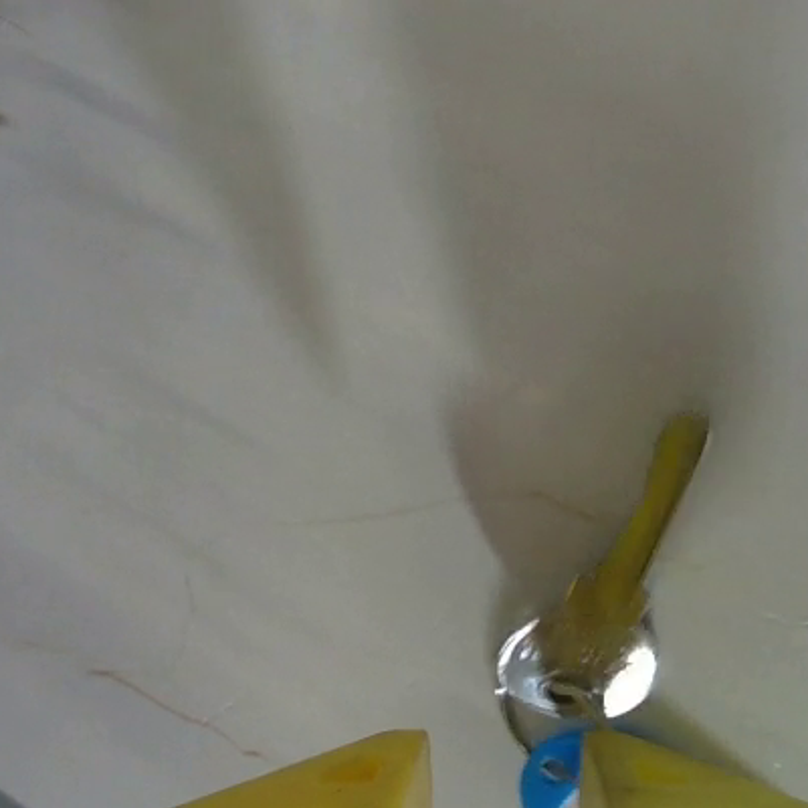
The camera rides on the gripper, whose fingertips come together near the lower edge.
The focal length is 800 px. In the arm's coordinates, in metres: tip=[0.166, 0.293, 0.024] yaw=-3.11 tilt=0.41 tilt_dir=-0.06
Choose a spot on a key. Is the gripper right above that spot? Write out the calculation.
Key: pixel (604, 609)
Where the gripper would land: (535, 719)
Offset right in the image: about 0.009 m
Offset up in the image: about 0.020 m
Image right, in the arm's axes = (cos(yaw), sin(yaw)) = (cos(-3.11), sin(-3.11)) = (-1.000, -0.032)
Image up, in the arm's axes = (-sin(yaw), cos(yaw)) = (0.032, -1.000)
Move = offset right * image right + offset up * image up = 0.009 * (-1.000, -0.032) + 0.020 * (0.032, -1.000) = (-0.008, -0.020) m
Goal = tip + move = (0.166, 0.293) + (-0.008, -0.020) = (0.158, 0.273) m
Distance to move = sqrt((-0.008)^2 + (-0.020)^2) = 0.022 m
Lined up (within 0.02 m)? 0.022 >= 0.02, so no
